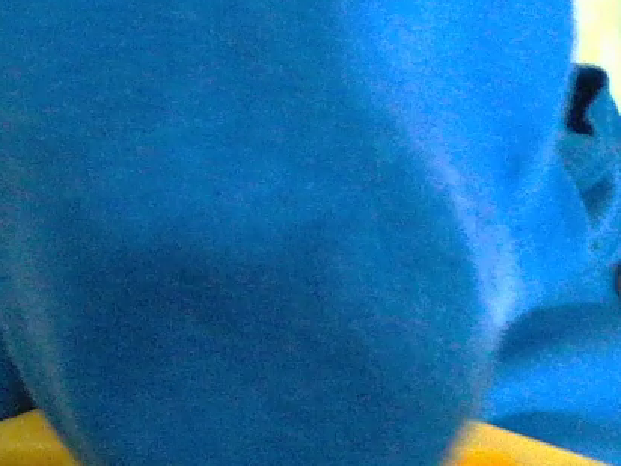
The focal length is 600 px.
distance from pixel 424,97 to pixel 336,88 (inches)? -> 0.5 inches
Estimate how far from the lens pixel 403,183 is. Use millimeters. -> 64 millimeters
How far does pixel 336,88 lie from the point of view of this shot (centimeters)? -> 6.3 centimeters
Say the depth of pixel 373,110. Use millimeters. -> 64 millimeters
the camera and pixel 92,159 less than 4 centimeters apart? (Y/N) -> N
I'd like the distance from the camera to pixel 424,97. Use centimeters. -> 6.9 centimeters
